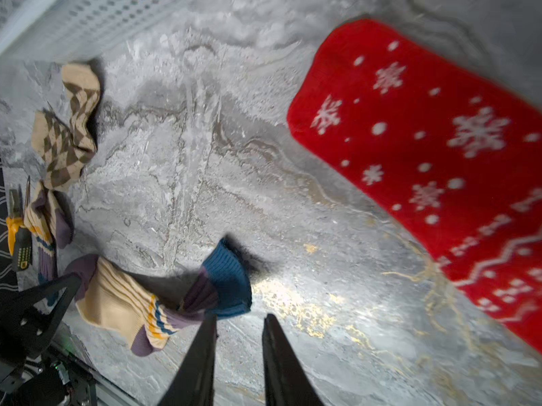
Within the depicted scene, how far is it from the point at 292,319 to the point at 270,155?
0.13 m

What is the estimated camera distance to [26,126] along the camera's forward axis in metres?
0.37

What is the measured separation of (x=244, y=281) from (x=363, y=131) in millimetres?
145

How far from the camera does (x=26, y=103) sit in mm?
360

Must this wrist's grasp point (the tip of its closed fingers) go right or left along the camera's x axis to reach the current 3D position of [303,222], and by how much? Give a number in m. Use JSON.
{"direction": "right", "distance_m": 0.036}

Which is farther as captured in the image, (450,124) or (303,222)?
(303,222)

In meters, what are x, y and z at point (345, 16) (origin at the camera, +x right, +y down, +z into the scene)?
(0.050, -0.118, 0.161)

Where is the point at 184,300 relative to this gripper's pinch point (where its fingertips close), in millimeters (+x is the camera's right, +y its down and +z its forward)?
(-82, 48, 141)

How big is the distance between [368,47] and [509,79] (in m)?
0.07

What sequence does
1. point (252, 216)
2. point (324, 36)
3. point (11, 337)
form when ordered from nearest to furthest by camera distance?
1. point (324, 36)
2. point (252, 216)
3. point (11, 337)

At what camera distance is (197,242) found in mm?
231

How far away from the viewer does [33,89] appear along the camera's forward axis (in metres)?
0.34

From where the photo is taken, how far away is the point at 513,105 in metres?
0.13

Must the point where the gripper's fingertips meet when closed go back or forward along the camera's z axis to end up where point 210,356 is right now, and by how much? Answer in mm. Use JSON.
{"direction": "back", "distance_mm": 20}

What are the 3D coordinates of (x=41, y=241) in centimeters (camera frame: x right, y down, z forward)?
(-43.2, 6.8, 37.7)

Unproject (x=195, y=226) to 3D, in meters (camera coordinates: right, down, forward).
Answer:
(-0.080, 0.023, 0.230)

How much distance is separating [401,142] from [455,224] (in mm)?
52

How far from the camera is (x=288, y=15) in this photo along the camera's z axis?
6.85 inches

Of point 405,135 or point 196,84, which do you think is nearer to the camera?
point 405,135

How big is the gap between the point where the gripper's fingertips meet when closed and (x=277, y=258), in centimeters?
10.3

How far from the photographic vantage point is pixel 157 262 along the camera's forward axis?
0.851ft

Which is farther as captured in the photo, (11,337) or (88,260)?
(88,260)

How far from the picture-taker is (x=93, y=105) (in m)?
0.27

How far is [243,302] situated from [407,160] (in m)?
0.16

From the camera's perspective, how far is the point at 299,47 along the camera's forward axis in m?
0.17

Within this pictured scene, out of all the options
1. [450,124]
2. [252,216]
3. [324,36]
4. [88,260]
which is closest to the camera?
[450,124]

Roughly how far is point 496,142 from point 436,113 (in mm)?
30
